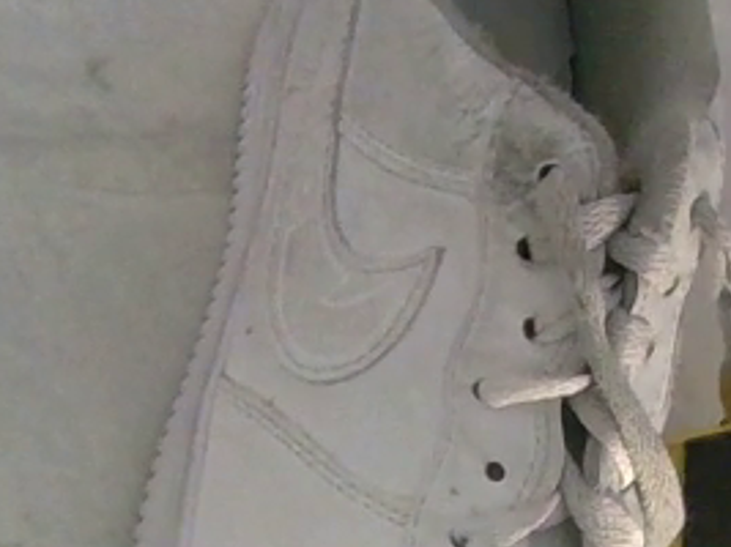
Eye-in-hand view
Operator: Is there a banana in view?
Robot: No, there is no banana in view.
Operator: Say the depth of the spot at pixel (x=132, y=280).
Robot: 25.3cm
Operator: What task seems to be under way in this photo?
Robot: Handling or lacing a shoe
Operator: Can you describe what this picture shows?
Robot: A close-up of a pale sneaker with a curved swoosh on its side and loose, light-coloured laces, lying against a plain greyish surface.
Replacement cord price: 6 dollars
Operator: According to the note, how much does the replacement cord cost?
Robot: The replacement cord costs 6 dollars.
